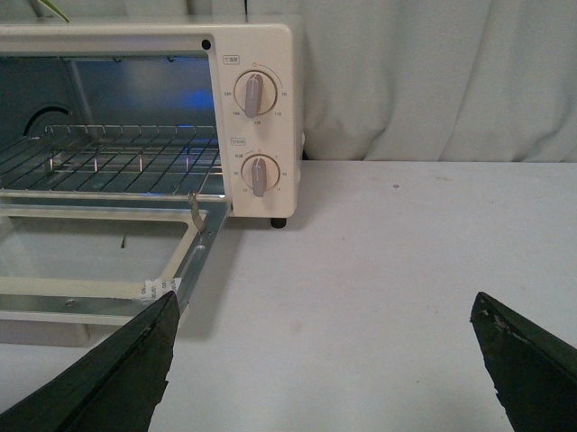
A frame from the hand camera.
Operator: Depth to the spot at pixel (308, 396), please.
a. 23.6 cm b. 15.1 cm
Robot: a. 23.6 cm
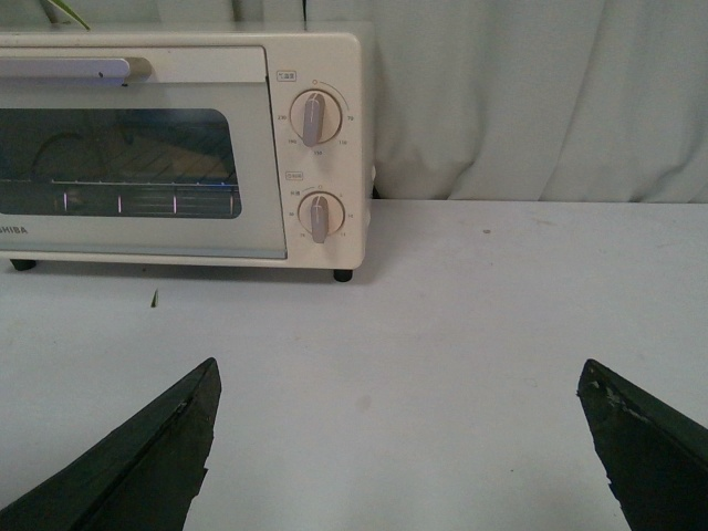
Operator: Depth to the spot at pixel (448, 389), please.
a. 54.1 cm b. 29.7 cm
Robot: b. 29.7 cm
